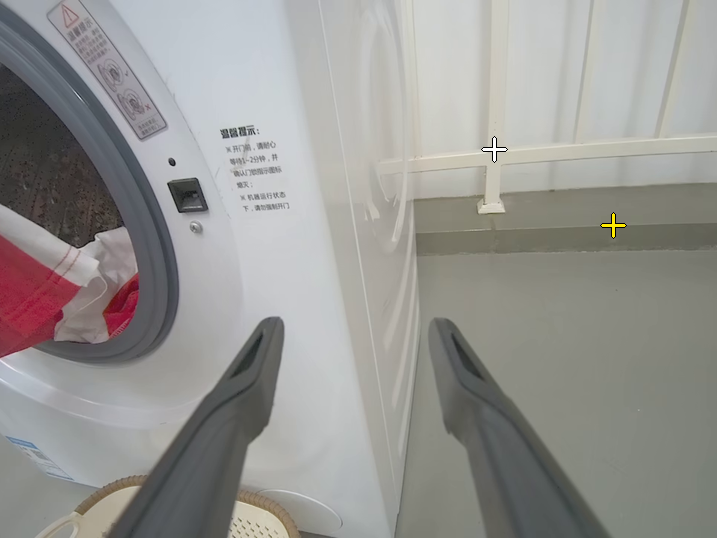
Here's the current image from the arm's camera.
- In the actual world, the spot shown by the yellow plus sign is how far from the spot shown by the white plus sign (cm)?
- 37.1 centimeters
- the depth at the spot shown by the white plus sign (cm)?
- 108.5 centimeters
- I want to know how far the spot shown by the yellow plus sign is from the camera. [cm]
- 97.3 centimeters
